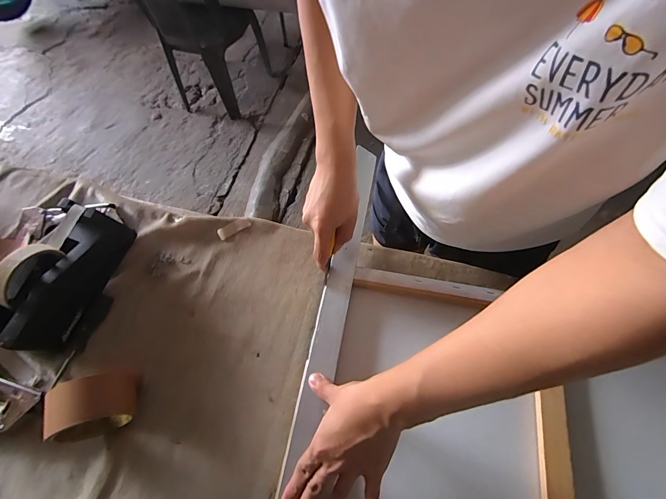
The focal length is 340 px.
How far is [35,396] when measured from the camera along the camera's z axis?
1.398 feet

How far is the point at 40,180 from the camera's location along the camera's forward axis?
631 millimetres

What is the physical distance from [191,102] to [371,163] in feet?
5.503

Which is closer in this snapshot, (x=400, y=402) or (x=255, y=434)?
(x=400, y=402)

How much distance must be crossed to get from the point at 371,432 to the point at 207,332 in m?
0.281

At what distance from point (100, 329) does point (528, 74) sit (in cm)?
58.6

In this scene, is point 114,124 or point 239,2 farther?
point 114,124

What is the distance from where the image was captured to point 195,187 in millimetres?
1585

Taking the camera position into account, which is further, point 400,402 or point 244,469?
point 244,469

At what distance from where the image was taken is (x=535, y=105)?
195mm

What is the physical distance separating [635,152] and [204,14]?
166.2 centimetres

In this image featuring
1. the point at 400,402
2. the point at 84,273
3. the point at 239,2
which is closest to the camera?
the point at 400,402

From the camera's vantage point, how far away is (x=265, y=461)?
40.6 cm

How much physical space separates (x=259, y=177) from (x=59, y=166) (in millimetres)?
1032

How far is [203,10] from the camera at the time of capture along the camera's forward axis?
54.38 inches

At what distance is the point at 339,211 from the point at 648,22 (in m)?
0.331

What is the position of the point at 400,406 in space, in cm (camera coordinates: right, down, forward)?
(6.0, 13.9, 29.8)

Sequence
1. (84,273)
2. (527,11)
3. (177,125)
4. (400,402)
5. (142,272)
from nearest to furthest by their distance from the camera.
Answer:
(527,11), (400,402), (84,273), (142,272), (177,125)

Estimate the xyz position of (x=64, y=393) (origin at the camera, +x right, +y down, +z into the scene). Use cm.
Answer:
(-29.9, 16.1, 37.6)

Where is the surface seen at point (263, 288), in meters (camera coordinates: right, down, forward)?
(-0.106, 0.059, 0.516)

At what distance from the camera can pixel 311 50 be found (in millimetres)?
399

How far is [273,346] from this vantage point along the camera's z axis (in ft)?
1.536

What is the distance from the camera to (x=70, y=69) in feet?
6.837
